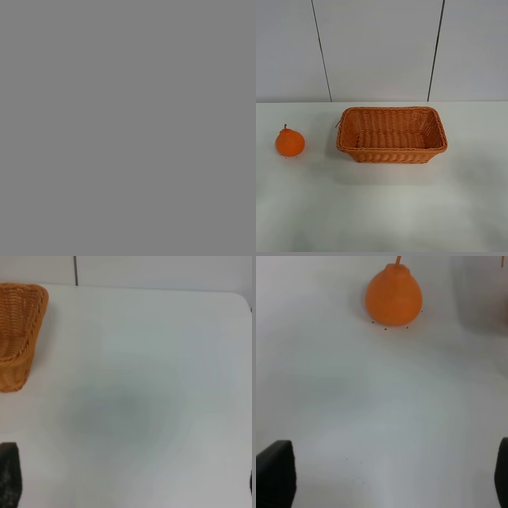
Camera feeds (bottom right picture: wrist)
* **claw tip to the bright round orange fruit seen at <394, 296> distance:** 34.5 centimeters
